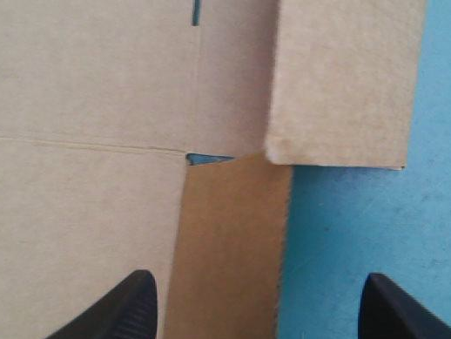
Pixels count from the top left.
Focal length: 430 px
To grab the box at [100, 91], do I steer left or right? Left.
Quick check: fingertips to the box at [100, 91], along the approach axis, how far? ~11.6 centimetres.
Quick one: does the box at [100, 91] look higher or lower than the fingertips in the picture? Higher.
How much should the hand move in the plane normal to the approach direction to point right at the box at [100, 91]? Left 7.8 centimetres, up 4.2 centimetres.
